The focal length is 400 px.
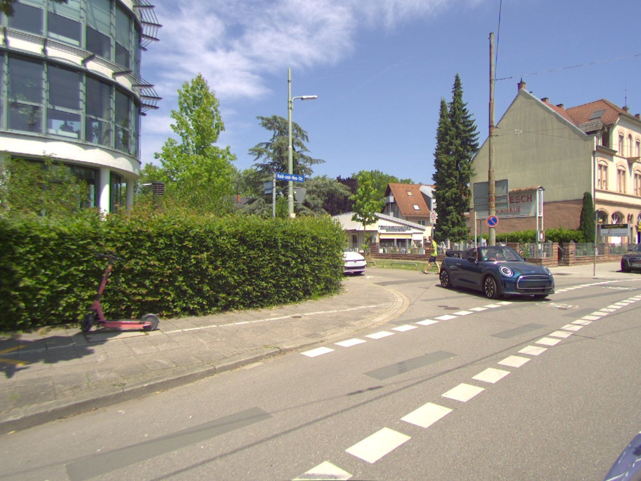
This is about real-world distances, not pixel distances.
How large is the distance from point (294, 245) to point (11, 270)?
16.8ft

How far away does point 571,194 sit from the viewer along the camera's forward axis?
113 ft

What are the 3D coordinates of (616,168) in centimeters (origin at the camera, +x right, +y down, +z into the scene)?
(2691, -633, 3531)

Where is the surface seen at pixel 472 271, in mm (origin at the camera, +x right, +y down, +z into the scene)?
(4394, 872, 11380)

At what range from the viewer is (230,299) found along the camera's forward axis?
328 inches

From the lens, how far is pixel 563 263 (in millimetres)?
25872

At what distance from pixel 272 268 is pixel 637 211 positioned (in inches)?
1700

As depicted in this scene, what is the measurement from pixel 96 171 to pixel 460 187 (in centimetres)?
3610

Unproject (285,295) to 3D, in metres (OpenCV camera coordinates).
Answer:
(-0.82, 1.22, 9.20)

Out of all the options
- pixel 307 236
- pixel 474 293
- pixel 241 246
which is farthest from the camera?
pixel 474 293

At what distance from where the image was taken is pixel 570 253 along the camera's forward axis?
24140 millimetres

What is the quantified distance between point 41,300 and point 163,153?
42.4ft

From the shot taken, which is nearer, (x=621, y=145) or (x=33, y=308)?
(x=33, y=308)

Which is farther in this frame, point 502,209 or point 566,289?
point 502,209

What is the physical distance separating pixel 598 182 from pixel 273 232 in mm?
35225

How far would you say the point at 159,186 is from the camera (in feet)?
69.7

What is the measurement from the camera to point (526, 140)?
125 feet

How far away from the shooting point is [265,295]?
8839 millimetres

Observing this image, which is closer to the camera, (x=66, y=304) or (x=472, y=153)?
(x=66, y=304)

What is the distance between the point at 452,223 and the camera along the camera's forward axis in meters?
43.0

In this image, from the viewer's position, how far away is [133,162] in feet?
53.3

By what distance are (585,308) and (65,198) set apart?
13676mm

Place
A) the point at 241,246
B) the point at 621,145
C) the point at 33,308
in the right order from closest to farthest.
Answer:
the point at 33,308
the point at 241,246
the point at 621,145
